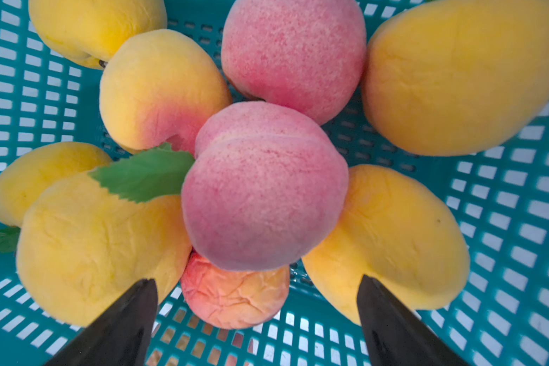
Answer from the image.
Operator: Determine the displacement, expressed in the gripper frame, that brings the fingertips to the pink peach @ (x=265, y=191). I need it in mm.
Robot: Right: 3 mm, up: 40 mm, forward: 8 mm
